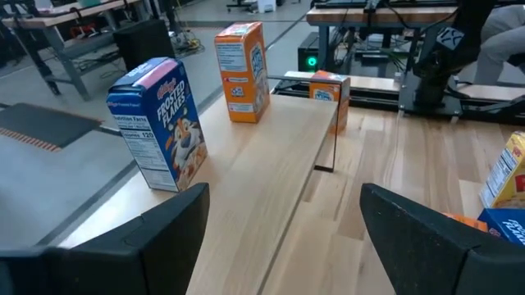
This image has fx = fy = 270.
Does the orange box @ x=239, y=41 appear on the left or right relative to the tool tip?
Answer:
Pretty sure it's left.
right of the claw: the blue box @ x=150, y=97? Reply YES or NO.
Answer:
NO.
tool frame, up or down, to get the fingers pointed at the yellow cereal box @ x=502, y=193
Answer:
The gripper should go down.
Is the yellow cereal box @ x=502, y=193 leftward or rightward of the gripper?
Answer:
My answer: right.
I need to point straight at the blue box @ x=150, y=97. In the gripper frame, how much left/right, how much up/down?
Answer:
Move 10.7 cm left and 2.0 cm up.
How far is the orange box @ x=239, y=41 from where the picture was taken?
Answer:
Approximately 31.1 cm.
